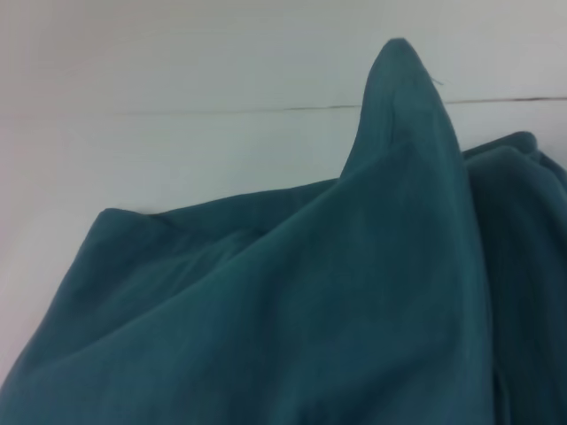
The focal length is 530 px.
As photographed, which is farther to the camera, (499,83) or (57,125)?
(57,125)

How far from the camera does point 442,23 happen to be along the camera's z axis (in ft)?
1.164

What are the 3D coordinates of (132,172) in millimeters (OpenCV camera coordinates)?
(-113, -30, 387)

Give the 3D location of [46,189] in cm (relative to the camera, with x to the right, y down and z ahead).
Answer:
(-18.6, -2.0, 41.5)

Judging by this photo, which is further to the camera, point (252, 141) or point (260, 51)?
point (260, 51)

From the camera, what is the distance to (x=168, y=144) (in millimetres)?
390

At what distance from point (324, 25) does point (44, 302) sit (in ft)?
0.899

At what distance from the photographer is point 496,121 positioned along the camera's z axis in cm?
29.4

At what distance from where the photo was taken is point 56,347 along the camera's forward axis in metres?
0.312

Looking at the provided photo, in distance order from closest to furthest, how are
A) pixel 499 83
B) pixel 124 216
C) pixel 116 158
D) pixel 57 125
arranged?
pixel 499 83, pixel 124 216, pixel 116 158, pixel 57 125

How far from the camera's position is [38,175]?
0.429 metres

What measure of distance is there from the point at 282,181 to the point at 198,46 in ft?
0.605

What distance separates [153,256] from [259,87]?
0.145m

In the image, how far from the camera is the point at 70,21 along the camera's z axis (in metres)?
0.571

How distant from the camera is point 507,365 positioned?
0.221m

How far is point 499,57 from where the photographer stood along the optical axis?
320 millimetres

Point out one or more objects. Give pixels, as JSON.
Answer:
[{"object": "shirt", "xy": [310, 310]}]

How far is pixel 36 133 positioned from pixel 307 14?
0.252m
